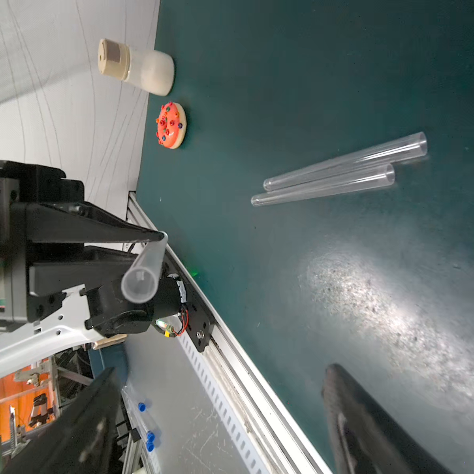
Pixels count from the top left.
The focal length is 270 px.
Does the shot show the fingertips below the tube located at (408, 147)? Yes.
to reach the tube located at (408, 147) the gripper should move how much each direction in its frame Roughly 13.5 cm to the right, 5.3 cm up and 13.5 cm forward.
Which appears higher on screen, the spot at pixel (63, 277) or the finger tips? In the shot, the spot at pixel (63, 277) appears higher than the finger tips.
